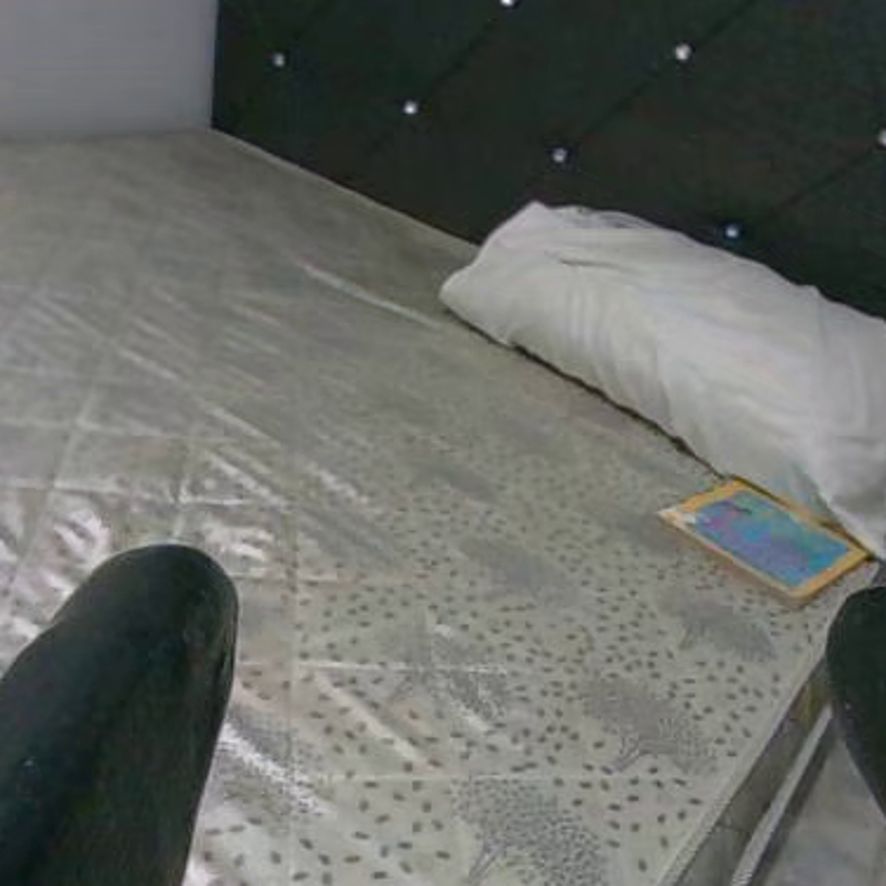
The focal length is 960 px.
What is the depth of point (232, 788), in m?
0.55
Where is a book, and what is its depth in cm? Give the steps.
Position in the image: (748, 526)
Edge pixels: (699, 494), (835, 579)
Size in the image = sqrt((835 - 699)**2 + (579 - 494)**2) = 160 px
Physical size ~ 15.7 cm
Depth = focal length * physical size / size in the image = 960 * 15.7 / 160 = 94.2 cm
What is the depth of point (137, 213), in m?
1.28
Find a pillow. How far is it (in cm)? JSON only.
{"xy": [790, 389], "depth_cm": 101.2}
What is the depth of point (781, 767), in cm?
71.0
